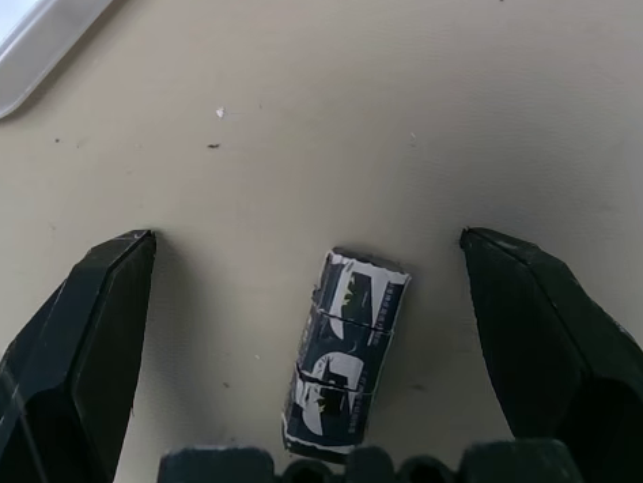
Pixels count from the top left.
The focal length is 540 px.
Prompt: Is the point at <563, 347> nearer than 100 millimeters to the camera or not?
Response: Yes

Prompt: How far away does the small black-and-silver clip at <345, 354> sit from the point where this was shot? Answer in mm.
Response: 110 millimeters

Prompt: The small black-and-silver clip at <345, 354> is how far from the point at <609, 170>? Answer in mm.
Response: 72 millimeters

Prompt: Determine whether the point at <390, 59> is located at a distance greater than 200 millimeters from the camera.
Response: No

Prompt: Range to the point at <575, 251>? Answer in mm.
Response: 126 millimeters

Prompt: From the camera's viewpoint, is the point at <80, 316> closer in than the point at <609, 170>?
Response: Yes

Prompt: Give me the range from the camera to the point at <627, 30>. Answer in mm.
Response: 123 millimeters

